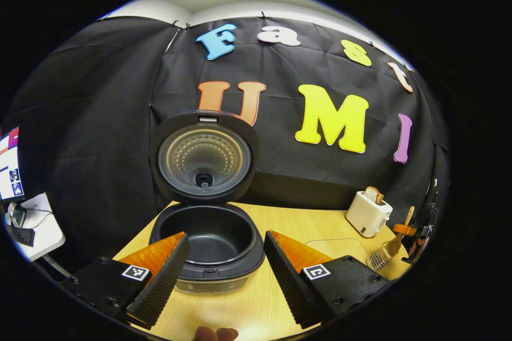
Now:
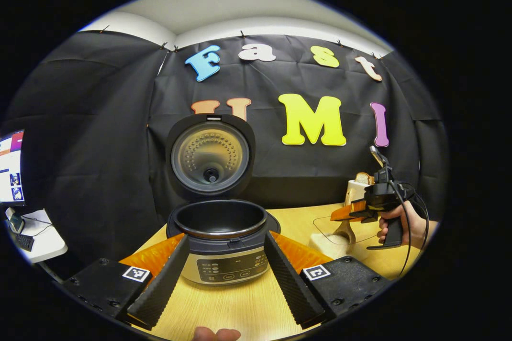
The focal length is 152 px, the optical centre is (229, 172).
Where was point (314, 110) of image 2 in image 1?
[337, 107]
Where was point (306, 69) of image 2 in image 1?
[335, 61]
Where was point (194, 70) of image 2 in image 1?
[206, 48]
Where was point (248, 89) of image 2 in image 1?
[264, 73]
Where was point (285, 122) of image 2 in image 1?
[303, 116]
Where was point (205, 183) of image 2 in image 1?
[197, 187]
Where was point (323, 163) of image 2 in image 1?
[335, 168]
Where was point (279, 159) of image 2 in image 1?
[288, 155]
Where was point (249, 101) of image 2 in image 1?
[263, 87]
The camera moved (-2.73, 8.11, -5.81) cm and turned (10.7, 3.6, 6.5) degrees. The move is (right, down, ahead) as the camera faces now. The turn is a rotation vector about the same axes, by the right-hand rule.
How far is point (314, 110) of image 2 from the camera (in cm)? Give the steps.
In image 1: (337, 107)
Lens distortion: too large to triangulate
Depth ≈ 58.8 cm
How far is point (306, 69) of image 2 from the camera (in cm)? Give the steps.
In image 1: (335, 61)
Lens distortion: too large to triangulate
Depth ≈ 56.2 cm
